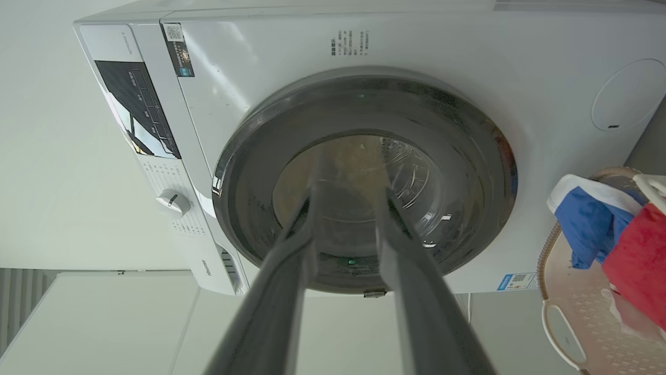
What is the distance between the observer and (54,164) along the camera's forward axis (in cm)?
126.6

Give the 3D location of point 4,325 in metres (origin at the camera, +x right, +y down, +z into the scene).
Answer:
(-1.892, 0.795, 1.741)

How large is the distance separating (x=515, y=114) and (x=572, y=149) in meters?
0.133

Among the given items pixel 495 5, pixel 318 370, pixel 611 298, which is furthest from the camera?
pixel 318 370

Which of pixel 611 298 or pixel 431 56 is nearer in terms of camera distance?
pixel 431 56

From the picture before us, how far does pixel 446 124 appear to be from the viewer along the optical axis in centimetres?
39.4

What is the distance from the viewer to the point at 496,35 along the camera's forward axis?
364 mm

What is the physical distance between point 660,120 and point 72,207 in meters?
1.998

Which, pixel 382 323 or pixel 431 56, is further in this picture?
pixel 382 323

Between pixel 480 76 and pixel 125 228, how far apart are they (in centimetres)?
167.9

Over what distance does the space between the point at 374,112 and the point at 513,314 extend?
0.889 metres

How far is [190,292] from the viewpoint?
1566 millimetres

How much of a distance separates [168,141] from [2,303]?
228.6cm

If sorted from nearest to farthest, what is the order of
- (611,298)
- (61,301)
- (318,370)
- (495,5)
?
(495,5) < (611,298) < (318,370) < (61,301)

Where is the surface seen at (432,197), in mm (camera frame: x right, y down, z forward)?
(181, 16, 552)

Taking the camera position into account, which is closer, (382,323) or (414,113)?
(414,113)

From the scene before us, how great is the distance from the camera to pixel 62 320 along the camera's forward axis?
4.995 ft

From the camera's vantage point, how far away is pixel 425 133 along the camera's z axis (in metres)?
0.411

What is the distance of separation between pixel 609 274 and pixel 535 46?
0.346m

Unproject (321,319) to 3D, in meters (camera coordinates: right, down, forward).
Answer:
(-0.053, 0.611, 1.442)

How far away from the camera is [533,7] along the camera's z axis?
1.202 feet

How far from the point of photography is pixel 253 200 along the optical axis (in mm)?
506

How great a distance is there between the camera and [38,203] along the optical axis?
4.641 ft
